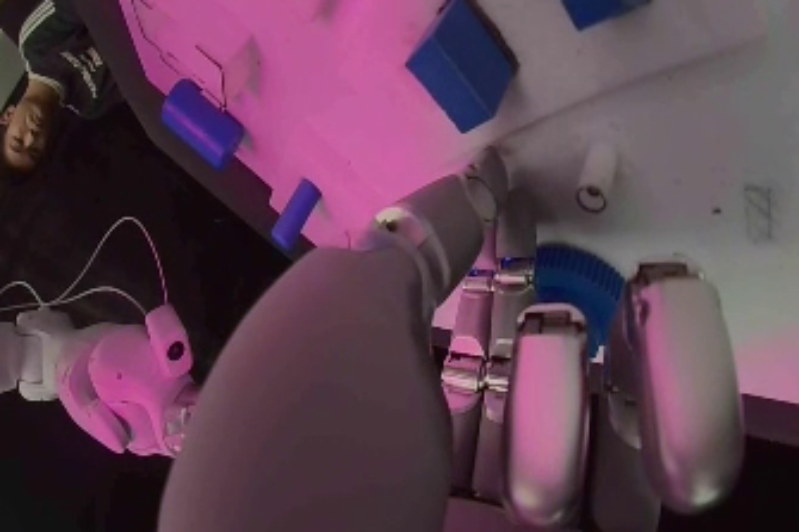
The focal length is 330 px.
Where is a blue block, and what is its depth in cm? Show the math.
Location: (463, 60)
Endpoints: (431, 24), (497, 103)
Size in pixels = √((497 - 431)² + (103 - 24)²) = 103 px
True size ≈ 2.1 cm
Distance from the camera = focal length · true size / size in pixels = 330 · 2.1 / 103 = 6.7 cm
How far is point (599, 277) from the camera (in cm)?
12.1
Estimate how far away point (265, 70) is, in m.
0.14
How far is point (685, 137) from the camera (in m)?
0.06
